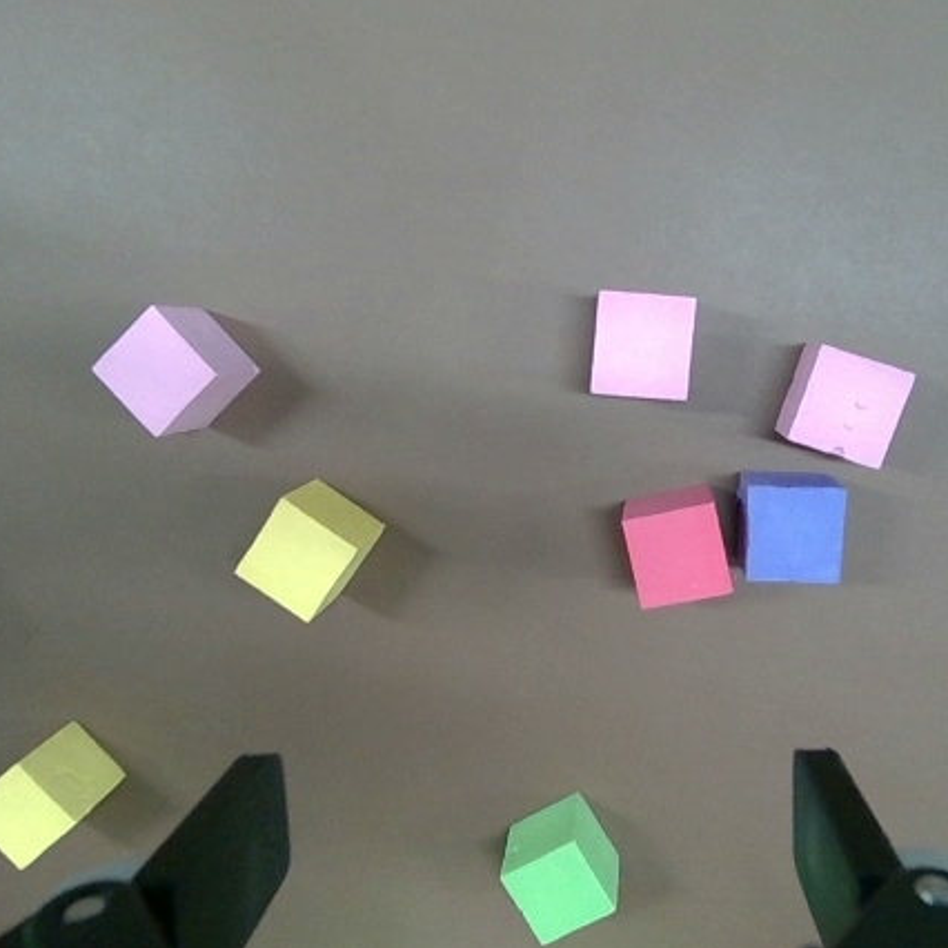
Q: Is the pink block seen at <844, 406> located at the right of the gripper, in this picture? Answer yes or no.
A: yes
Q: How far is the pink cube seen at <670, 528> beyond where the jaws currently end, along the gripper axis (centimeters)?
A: 37.2 cm
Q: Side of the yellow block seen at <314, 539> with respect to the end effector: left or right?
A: left
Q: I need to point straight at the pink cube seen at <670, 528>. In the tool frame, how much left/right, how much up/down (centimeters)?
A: right: 5.9 cm, then down: 3.3 cm
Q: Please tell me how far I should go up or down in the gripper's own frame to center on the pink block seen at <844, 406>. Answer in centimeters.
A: up: 4.4 cm
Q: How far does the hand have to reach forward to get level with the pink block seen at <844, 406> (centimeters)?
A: 36.2 cm
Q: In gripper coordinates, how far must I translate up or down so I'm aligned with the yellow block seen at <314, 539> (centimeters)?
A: down: 4.4 cm
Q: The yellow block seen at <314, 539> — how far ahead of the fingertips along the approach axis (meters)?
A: 0.387 m
